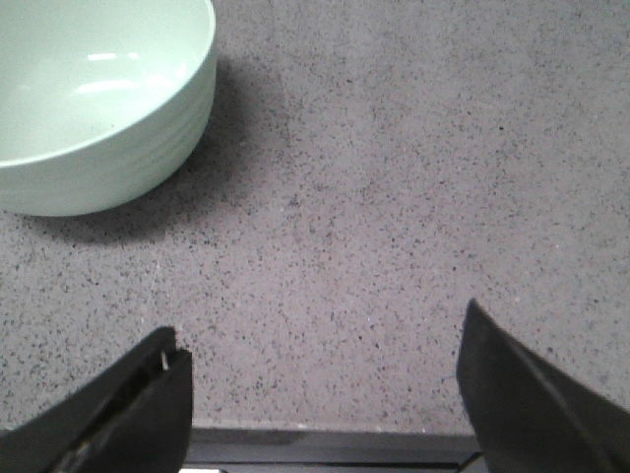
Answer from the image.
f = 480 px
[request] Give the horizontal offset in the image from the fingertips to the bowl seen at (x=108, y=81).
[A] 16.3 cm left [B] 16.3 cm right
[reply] [A] 16.3 cm left
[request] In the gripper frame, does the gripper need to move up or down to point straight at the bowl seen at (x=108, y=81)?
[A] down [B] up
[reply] [B] up
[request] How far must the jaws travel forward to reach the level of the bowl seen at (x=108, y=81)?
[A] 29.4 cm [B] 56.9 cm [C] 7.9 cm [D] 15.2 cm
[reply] [A] 29.4 cm
